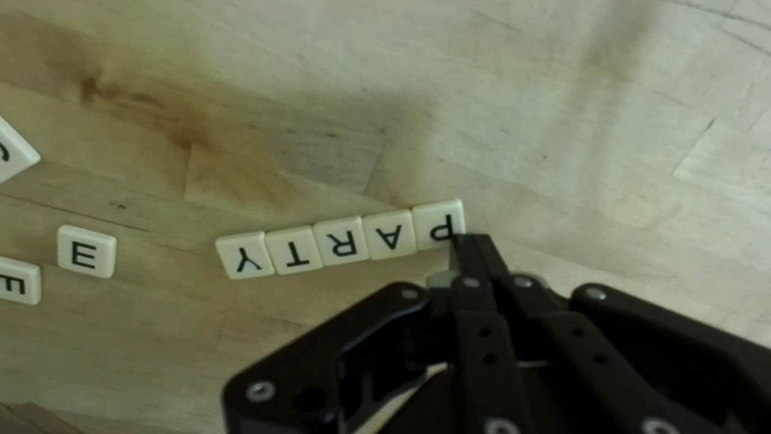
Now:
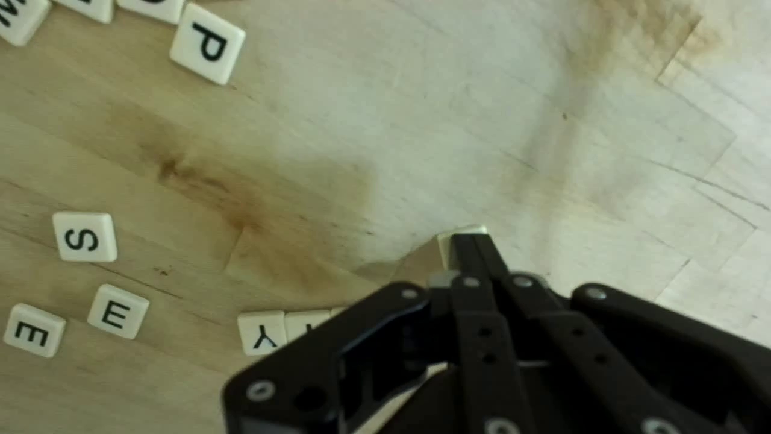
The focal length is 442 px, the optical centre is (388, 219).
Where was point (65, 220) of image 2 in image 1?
out of view
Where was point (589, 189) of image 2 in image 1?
[586, 47]
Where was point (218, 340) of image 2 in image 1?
[198, 270]
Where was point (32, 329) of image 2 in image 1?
[7, 279]
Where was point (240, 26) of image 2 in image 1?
out of view
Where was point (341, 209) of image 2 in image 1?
[295, 111]
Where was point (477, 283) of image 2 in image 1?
on the gripper
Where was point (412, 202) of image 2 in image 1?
[374, 92]
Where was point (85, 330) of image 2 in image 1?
[60, 273]
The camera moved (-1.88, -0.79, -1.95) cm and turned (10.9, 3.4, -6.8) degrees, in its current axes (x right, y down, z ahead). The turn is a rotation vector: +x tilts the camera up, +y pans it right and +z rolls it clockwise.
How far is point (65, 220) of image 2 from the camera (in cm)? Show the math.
Same point in image 1: out of view, so can't triangulate
Estimated depth ≈ 15.9 cm
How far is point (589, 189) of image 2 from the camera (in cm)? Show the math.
Same point in image 1: (586, 47)
Lens distortion: small
With the camera's turn undone = (586, 47) rotated by (-10.9, -3.4, 6.8) degrees = (559, 162)
Disparity in x = 559 - 589 = -30 px
Pixels from centre = 559 - 388 = 171 px
Depth = (focal length * move right - pixels from centre * move ahead) / disparity = (442 * (-1.88) - 171 * (-1.95)) / (-30) = (-830.96 - (-333.45)) / (-30) = -497.51 / (-30) = 16.6 cm
